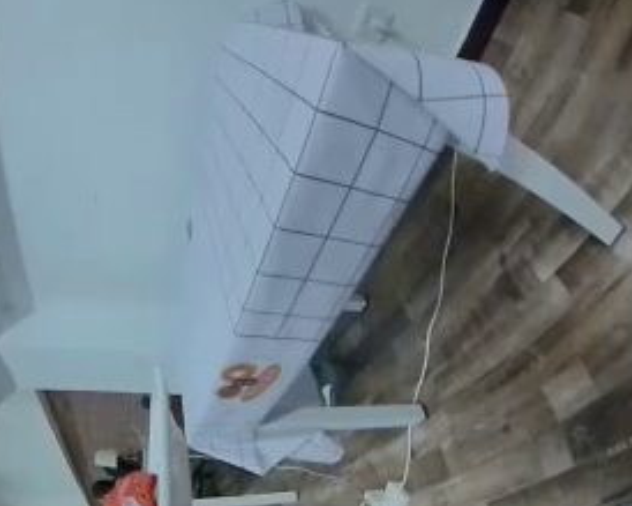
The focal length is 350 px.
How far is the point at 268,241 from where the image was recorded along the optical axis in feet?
1.405

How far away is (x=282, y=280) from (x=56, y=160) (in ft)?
2.790

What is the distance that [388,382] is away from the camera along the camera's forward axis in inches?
48.80

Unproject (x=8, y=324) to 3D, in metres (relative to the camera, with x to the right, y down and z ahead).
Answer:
(-1.201, 0.224, 1.003)

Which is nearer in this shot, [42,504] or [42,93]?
[42,93]

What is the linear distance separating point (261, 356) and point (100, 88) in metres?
0.806

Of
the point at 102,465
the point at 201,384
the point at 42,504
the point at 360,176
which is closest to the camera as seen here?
the point at 360,176

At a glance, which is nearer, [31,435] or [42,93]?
[42,93]

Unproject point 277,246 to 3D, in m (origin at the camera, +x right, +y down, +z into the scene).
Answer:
(-0.044, -0.009, 0.431)

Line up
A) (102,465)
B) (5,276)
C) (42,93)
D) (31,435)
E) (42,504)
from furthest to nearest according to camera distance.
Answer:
(42,504), (102,465), (31,435), (5,276), (42,93)

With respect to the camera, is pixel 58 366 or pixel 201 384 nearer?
pixel 201 384

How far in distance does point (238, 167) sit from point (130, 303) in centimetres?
100.8

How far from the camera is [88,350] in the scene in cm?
112.7

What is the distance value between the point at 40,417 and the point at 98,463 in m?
0.751

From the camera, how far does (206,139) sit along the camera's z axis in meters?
0.837

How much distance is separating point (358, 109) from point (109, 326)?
128.2 centimetres

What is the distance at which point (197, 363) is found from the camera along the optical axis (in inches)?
27.05

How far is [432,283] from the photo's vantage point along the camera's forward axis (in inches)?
46.54

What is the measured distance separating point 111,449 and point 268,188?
2783 mm

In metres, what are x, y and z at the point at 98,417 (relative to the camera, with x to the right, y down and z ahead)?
(-1.393, 1.056, 1.799)

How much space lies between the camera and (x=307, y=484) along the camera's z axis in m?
1.504

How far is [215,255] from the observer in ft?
2.136

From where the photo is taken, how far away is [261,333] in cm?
51.9
